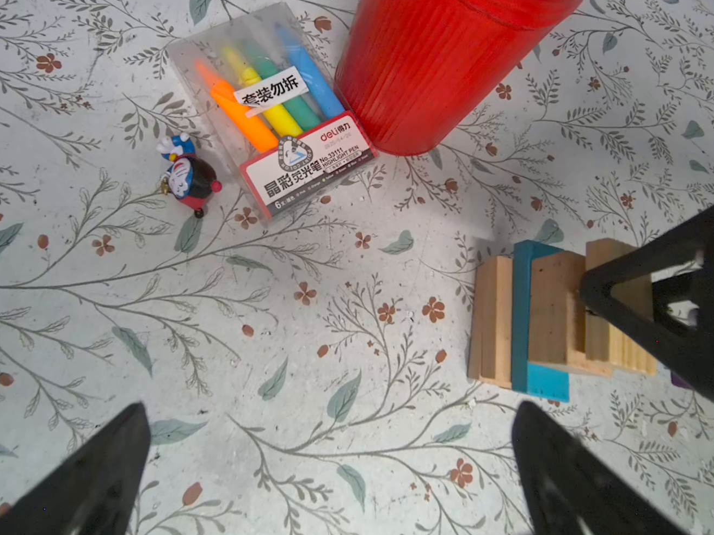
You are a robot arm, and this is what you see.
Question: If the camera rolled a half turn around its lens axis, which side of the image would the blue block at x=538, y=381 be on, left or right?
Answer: left

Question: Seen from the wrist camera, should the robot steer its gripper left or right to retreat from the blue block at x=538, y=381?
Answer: left

